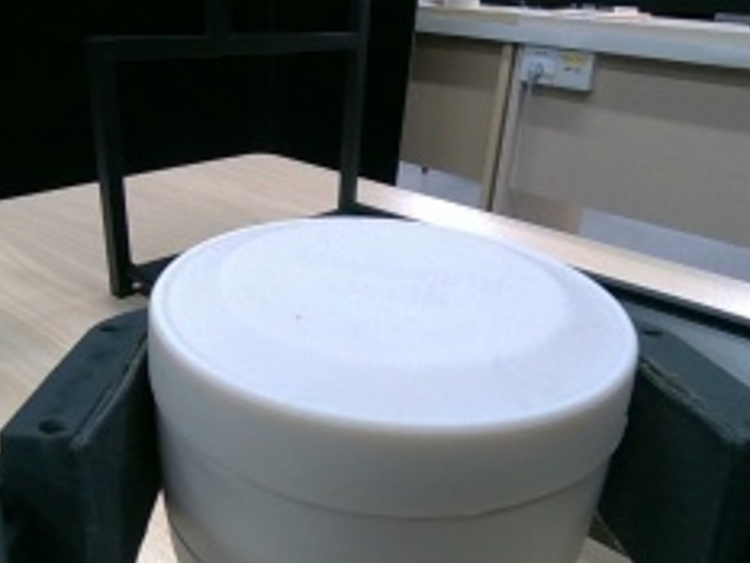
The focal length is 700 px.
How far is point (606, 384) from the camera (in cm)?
7.2
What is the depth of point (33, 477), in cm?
7.0
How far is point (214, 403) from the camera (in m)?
0.071
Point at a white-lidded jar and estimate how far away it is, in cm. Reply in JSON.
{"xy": [329, 442], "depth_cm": 6.6}
